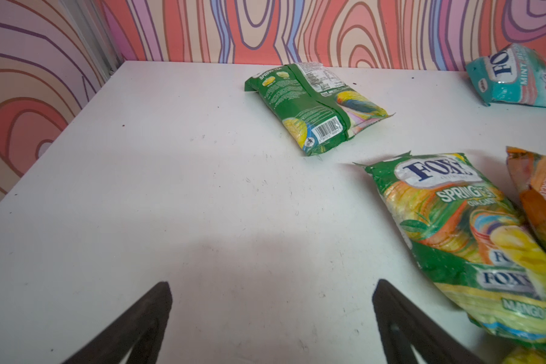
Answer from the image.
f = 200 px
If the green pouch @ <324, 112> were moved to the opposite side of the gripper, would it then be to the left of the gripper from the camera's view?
Yes.
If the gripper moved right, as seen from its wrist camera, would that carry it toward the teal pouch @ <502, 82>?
Yes.
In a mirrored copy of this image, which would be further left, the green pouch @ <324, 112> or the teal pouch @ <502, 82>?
The teal pouch.
